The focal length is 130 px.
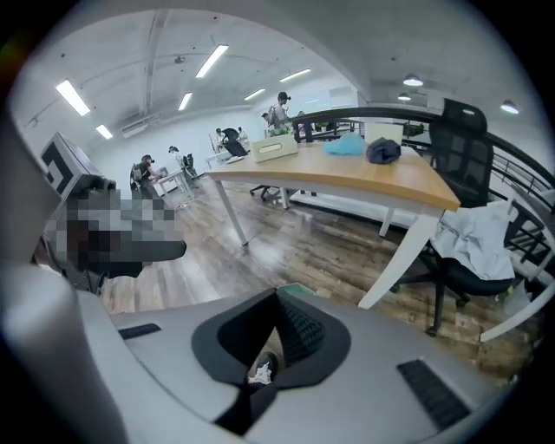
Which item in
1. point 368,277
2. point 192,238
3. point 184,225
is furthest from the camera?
point 184,225

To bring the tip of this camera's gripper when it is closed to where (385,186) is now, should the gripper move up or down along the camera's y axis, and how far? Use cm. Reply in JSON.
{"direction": "up", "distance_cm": 12.8}

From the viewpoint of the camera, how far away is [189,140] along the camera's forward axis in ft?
13.71

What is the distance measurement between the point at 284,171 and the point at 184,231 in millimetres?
1836

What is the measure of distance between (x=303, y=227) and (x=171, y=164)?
10.855 ft

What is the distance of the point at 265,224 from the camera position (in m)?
1.42

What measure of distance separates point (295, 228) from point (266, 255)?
0.39 metres

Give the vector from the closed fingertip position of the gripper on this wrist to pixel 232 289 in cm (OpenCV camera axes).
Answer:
(-31.0, 45.0, 76.4)

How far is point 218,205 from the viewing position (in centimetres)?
212.5

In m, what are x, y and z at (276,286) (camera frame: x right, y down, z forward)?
(0.000, 0.446, 0.830)

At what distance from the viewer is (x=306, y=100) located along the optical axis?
3888 millimetres

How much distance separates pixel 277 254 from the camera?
1.05 metres

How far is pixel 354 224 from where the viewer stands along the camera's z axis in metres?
1.12

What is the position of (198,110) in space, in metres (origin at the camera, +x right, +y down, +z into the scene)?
(-3.152, -4.448, 3.892)

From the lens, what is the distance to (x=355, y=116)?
30.59 inches

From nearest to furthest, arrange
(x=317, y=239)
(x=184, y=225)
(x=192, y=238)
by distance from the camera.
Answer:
(x=317, y=239), (x=192, y=238), (x=184, y=225)

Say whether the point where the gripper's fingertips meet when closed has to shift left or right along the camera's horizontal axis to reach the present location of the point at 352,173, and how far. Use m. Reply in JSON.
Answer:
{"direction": "right", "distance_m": 0.200}

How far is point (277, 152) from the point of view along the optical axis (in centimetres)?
62.6

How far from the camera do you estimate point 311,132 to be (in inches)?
44.48

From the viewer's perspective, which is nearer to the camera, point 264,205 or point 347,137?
point 347,137

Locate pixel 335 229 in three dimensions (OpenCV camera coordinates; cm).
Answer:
(53.5, 8.1, 113.0)

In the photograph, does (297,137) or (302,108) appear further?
(302,108)

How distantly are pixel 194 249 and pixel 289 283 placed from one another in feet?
3.72

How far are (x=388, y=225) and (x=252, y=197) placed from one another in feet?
5.92

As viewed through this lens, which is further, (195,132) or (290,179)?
(195,132)

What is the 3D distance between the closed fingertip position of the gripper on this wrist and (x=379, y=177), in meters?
0.33

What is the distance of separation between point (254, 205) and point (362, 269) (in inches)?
58.17
